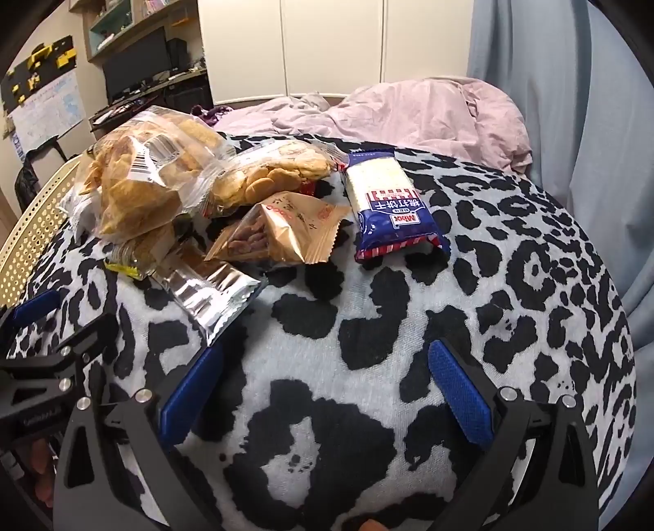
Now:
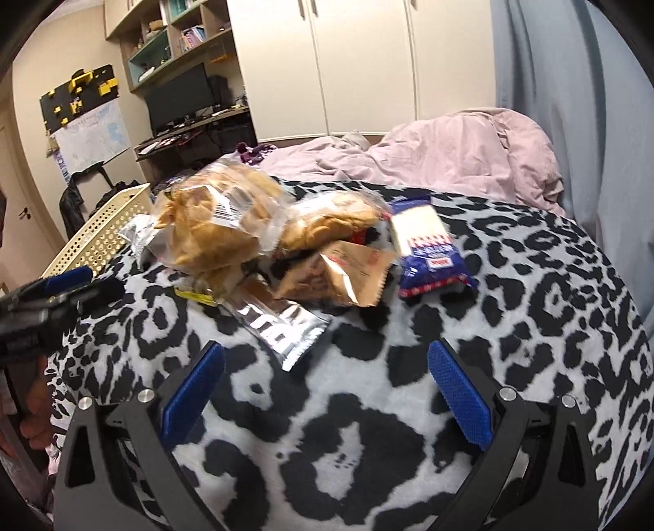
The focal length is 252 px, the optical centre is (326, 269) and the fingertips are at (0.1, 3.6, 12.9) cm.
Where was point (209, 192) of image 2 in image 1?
[131, 144]
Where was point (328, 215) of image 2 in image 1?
[271, 165]
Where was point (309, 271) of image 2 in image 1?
[246, 226]
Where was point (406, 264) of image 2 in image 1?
[364, 219]
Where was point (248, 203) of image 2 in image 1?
[174, 153]
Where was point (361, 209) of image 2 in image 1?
[312, 158]
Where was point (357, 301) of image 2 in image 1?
[303, 257]
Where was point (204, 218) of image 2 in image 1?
[122, 174]
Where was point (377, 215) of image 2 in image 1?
[330, 164]
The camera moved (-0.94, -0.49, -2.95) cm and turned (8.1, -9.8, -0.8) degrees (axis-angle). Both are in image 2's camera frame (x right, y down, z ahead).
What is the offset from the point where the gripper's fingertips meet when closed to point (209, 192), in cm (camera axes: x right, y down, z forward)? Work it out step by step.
In image 1: (131, 144)
Lens distortion: too large to triangulate
Depth ≈ 14.5 cm
Right of the camera ≈ -7.6 cm
Down from the camera ≈ -5.0 cm
Offset = (right, down, depth) − fingertips = (-7.6, -5.0, 14.5) − (0.1, 3.6, 12.9) = (-7.7, -8.6, 1.6) cm
Would closing now pinch that exact spot? no
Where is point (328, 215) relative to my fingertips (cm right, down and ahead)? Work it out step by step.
In image 1: (271, 165)
Lens distortion: too large to triangulate
Depth ≈ 19.8 cm
Right of the camera = (x − centre x) × depth / focal length = (328 − 326) × 19.8 / 252 = 0.2 cm
Down from the camera = (y − centre y) × depth / focal length = (215 − 269) × 19.8 / 252 = -4.2 cm
Offset = (right, down, depth) − fingertips = (0.2, -4.2, 19.8) − (0.1, 3.6, 12.9) = (0.1, -7.8, 6.9) cm
Would closing now pinch that exact spot? no
